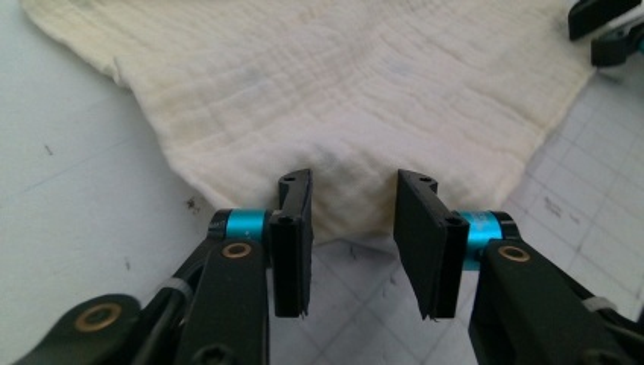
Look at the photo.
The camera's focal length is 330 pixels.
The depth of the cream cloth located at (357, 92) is 0.16 m.
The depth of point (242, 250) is 0.07 m.
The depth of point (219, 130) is 0.12 m.
